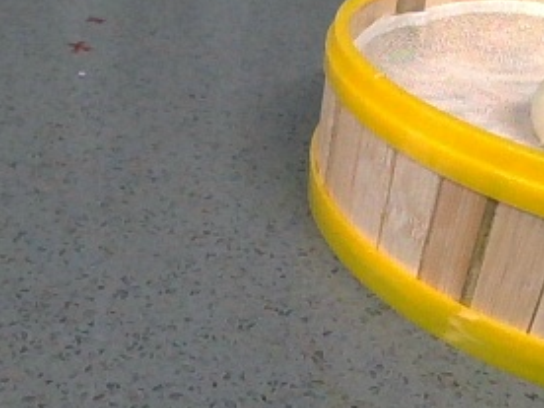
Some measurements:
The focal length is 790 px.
Looking at this photo, what's the depth of the spot at pixel (263, 160)? Answer: 0.336 m
Hey, which is nearer the camera, the spot at pixel (397, 58) or the spot at pixel (407, 231)? Answer: the spot at pixel (407, 231)
how far away is the spot at pixel (164, 138) from the spot at pixel (497, 42) Answer: 0.165 m
How far does the spot at pixel (535, 284) lie from the point of view of this shot? Answer: 0.222 m
Tell me the distance from the camera to the spot at pixel (302, 359). Answer: 0.232 m
If I'm looking through this camera, how far away is the spot at pixel (164, 138)? Answer: 0.345 m
Estimate, in the real 3D scene, the distance from the spot at pixel (263, 160) to the spot at pixel (302, 359). Answer: 0.123 m
